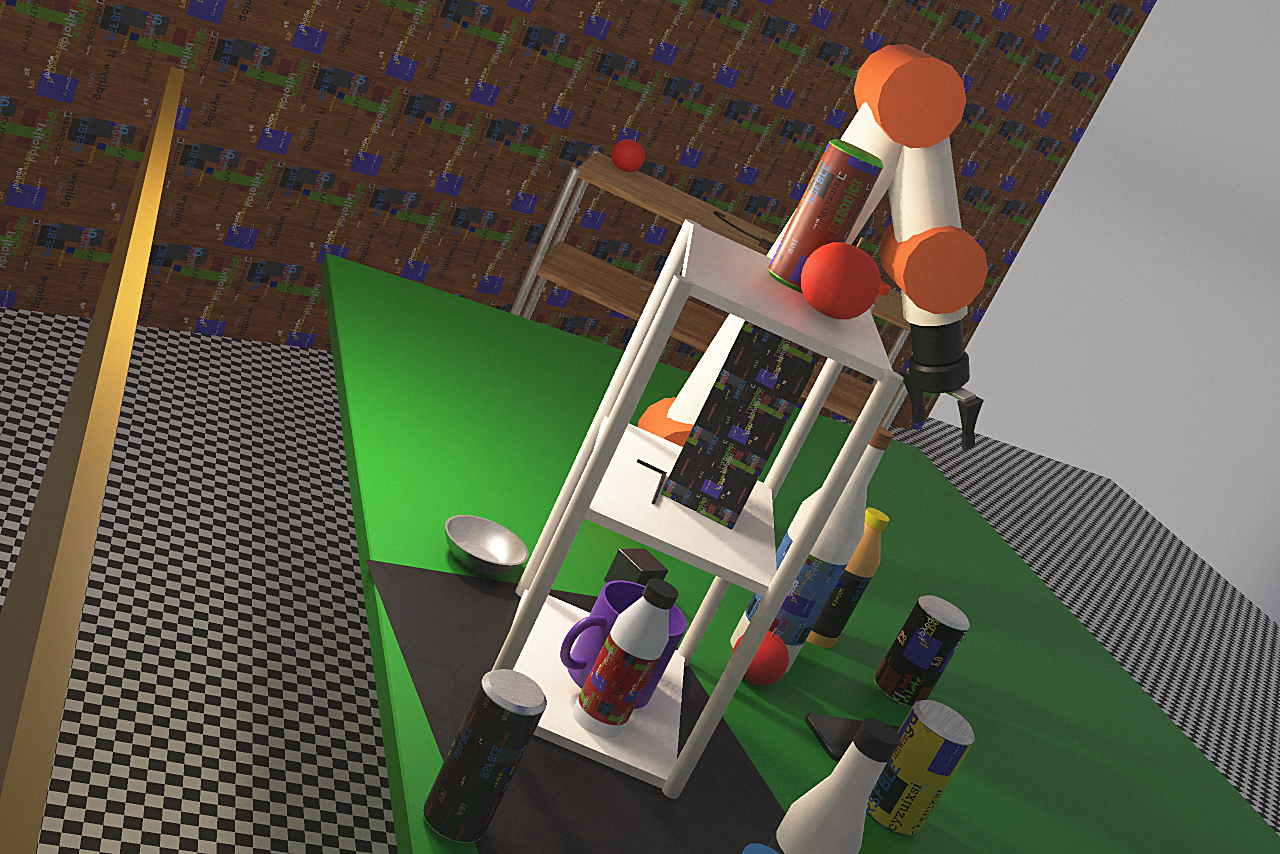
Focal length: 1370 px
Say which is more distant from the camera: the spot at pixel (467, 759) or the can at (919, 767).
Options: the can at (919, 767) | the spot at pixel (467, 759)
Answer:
the can at (919, 767)
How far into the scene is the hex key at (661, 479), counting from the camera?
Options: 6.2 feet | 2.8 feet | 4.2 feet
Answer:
4.2 feet
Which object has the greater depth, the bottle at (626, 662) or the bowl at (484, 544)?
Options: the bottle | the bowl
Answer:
the bowl
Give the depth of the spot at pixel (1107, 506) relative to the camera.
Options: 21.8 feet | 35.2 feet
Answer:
21.8 feet
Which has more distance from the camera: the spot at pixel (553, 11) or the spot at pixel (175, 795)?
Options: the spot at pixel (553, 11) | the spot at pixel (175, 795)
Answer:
the spot at pixel (553, 11)
